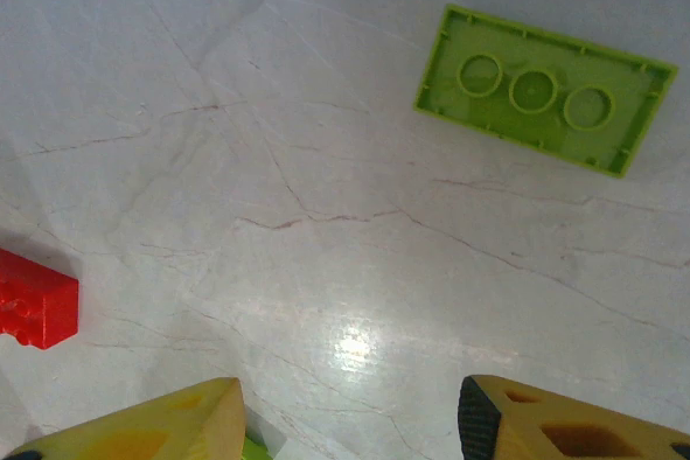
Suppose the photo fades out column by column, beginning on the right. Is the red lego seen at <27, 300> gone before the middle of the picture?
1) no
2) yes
1
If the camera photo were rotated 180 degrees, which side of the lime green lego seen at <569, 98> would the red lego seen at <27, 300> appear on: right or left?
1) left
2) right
2
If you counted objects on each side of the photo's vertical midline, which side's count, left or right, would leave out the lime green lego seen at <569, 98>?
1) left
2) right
1
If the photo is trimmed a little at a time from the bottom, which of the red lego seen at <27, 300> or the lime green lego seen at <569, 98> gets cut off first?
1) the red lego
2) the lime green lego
1
